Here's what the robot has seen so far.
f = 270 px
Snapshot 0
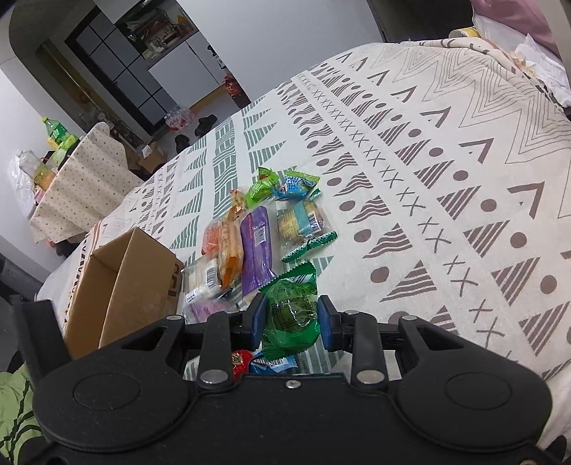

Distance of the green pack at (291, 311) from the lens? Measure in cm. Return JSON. {"answer_cm": 13}
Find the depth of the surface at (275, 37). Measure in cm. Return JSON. {"answer_cm": 115}
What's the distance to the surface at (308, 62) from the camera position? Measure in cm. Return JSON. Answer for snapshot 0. {"answer_cm": 130}
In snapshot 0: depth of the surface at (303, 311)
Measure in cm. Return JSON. {"answer_cm": 13}
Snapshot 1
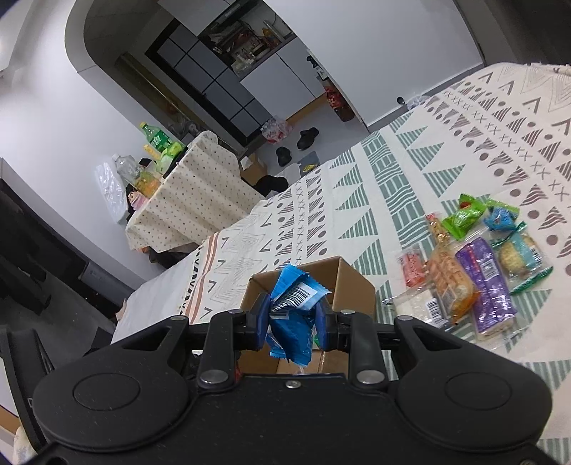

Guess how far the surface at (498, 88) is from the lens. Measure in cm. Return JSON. {"answer_cm": 35}
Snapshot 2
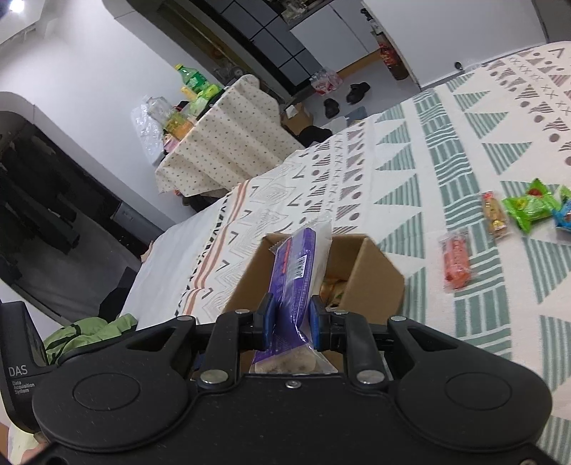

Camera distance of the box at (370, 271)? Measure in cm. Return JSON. {"answer_cm": 20}
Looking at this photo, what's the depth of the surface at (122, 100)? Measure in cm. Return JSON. {"answer_cm": 144}
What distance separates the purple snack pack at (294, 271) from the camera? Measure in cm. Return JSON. {"answer_cm": 15}
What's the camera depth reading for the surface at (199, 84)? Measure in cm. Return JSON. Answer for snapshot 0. {"answer_cm": 224}
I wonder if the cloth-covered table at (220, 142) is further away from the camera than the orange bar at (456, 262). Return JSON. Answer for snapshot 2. {"answer": true}
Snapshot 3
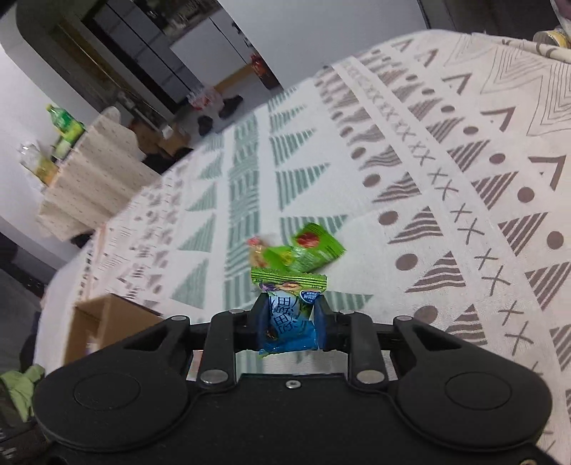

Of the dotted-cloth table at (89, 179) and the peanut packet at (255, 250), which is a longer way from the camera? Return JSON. {"answer": "dotted-cloth table"}
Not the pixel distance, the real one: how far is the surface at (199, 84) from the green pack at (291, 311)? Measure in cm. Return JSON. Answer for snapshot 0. {"answer_cm": 277}
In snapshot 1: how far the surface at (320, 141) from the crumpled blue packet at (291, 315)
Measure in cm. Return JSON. {"answer_cm": 194}
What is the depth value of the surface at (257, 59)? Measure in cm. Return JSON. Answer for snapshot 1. {"answer_cm": 220}
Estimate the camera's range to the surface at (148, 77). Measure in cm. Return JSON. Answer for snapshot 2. {"answer_cm": 138}
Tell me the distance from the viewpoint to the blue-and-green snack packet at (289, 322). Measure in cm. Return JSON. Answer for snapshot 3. {"answer_cm": 13}
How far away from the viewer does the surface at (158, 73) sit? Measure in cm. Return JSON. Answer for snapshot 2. {"answer_cm": 136}
